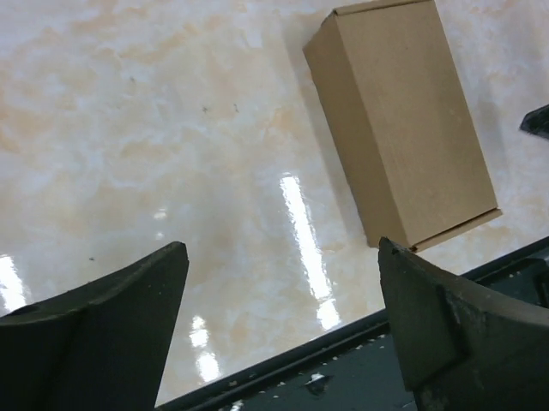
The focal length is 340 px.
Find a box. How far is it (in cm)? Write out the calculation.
Position in the image: (378, 56)
Endpoints: (334, 143), (465, 101)
Size in pixels = sqrt((465 - 334)**2 + (143 - 101)**2) = 138 px
True size ~ 10.5 cm
Depth = focal length * true size / size in pixels = 340 * 10.5 / 138 = 25.9 cm
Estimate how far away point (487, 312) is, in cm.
7.1
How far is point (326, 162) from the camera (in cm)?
28.0
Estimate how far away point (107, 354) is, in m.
0.083
